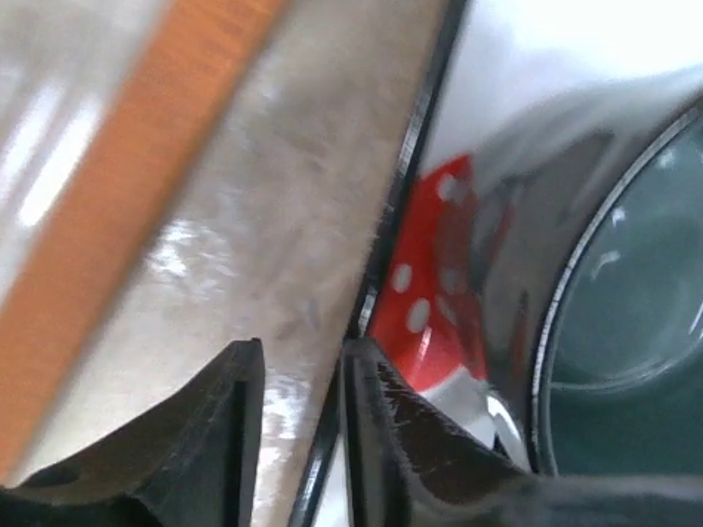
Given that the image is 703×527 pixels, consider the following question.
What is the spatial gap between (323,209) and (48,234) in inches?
2.58

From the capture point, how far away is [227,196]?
160 mm

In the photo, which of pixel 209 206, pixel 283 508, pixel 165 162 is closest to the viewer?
pixel 165 162

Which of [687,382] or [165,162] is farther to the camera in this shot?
[687,382]

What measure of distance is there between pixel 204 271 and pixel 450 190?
2.63 inches

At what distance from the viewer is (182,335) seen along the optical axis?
0.165 meters

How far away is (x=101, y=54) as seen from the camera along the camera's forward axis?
0.493 feet

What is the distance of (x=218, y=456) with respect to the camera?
9.0cm

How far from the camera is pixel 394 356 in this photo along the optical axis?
17.4 cm

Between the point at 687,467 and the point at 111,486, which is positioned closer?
the point at 111,486

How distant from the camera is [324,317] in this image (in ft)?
0.557

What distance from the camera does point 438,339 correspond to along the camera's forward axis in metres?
0.174

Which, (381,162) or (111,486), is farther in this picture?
(381,162)

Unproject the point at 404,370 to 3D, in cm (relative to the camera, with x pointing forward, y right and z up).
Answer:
(17.5, 1.4, -2.9)

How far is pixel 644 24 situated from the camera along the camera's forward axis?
0.160 metres

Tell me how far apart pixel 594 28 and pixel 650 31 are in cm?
1.5

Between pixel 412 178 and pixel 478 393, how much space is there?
0.062 meters

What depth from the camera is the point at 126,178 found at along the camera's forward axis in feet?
0.456

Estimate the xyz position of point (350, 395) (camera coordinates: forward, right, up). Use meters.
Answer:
(0.117, 0.000, -0.024)

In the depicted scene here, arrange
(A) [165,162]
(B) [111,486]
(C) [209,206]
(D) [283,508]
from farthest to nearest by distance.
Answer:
(D) [283,508], (C) [209,206], (A) [165,162], (B) [111,486]

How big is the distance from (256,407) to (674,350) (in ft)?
0.383

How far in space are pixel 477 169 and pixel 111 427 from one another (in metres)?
0.117

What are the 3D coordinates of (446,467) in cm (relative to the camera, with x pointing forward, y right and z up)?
(7.6, 1.1, -2.4)
